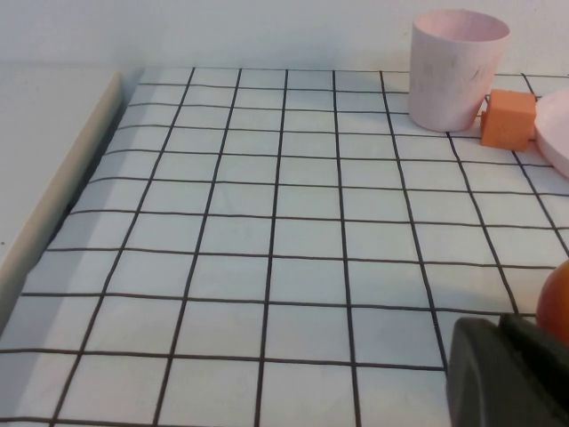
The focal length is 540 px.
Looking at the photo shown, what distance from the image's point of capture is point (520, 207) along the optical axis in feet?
1.323

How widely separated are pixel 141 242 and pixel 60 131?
0.597ft

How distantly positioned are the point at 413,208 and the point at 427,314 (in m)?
0.104

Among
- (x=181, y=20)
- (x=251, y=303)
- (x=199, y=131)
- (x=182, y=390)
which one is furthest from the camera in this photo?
(x=181, y=20)

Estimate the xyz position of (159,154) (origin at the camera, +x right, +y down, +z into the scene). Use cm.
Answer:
(-10.8, -5.5, 45.8)

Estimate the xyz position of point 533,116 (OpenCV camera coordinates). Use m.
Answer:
(0.201, -0.083, 0.445)

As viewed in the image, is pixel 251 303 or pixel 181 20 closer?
pixel 251 303

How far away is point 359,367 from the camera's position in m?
0.292

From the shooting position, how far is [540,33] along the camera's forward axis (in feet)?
1.837

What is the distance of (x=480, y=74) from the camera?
17.49 inches

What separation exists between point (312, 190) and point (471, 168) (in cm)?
13.5

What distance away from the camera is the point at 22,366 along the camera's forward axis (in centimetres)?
29.3

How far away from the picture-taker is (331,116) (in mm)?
513

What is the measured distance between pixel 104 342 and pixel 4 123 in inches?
11.48

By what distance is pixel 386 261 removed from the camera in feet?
1.174

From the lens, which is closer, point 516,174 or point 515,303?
point 515,303

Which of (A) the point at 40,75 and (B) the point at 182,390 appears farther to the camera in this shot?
(A) the point at 40,75

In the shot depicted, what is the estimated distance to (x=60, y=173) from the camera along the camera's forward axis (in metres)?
0.441

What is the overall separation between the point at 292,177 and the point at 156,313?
165 mm

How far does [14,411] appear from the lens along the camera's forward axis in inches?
10.69

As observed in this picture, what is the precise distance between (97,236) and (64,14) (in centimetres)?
31.0

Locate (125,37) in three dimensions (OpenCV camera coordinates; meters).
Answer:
(-0.171, -0.193, 0.580)

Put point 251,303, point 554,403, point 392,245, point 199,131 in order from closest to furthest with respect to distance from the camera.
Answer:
point 554,403, point 251,303, point 392,245, point 199,131
